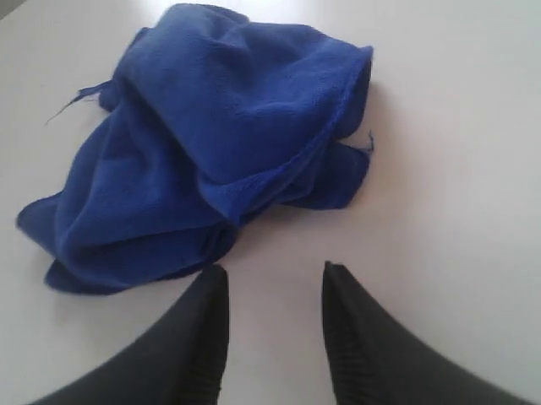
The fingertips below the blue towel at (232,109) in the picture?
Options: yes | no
yes
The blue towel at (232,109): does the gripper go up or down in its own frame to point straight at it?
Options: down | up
up
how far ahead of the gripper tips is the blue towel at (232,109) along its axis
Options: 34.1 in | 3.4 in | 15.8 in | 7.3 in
3.4 in
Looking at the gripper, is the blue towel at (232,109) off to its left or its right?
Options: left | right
left
